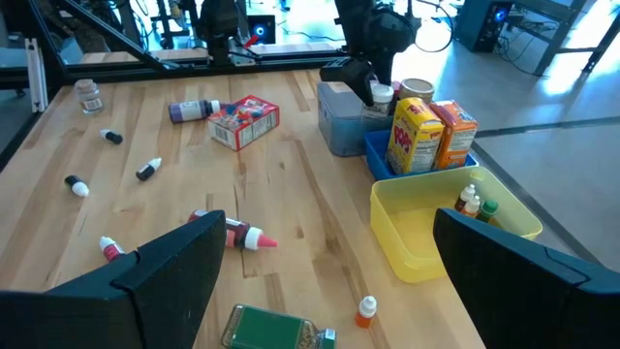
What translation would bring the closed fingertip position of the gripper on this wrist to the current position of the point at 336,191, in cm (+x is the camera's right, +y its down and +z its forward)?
(3.6, 1.1, 39.1)

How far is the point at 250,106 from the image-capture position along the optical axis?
1.987ft

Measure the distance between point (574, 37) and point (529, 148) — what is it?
198.5cm

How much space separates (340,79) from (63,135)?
0.516 metres

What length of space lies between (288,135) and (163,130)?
0.238m

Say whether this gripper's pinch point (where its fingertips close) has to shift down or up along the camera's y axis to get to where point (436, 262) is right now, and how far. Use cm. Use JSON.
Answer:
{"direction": "down", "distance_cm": 8.1}

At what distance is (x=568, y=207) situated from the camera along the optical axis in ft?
5.394

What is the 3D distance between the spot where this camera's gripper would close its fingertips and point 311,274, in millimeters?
299

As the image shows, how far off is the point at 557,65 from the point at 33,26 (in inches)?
157.37

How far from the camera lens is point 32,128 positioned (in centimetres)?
58.6

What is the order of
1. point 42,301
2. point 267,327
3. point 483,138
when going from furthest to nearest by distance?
point 483,138 > point 267,327 > point 42,301

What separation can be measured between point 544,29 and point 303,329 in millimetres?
3682

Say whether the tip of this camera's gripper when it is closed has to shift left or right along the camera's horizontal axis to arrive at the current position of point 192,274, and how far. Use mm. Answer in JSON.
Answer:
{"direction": "left", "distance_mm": 40}

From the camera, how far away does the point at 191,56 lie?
2.659 ft

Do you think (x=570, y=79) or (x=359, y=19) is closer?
(x=359, y=19)

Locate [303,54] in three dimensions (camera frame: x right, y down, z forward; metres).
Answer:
(-0.010, -0.317, 0.847)

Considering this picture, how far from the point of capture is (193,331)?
0.083 m

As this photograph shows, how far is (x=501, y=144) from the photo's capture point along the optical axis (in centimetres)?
206.0

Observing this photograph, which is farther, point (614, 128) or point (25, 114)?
point (614, 128)

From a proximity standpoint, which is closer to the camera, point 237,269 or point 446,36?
point 237,269

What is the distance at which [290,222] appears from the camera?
17.69 inches

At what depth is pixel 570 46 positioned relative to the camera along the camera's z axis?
2.916 meters

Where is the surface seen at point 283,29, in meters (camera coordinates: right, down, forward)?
(-0.256, -1.530, 3.360)

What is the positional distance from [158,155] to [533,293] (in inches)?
22.45

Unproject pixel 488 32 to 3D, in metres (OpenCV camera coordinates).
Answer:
(1.845, -1.422, 3.168)

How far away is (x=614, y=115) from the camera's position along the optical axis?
237.8cm

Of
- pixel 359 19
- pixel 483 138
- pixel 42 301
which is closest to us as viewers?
pixel 42 301
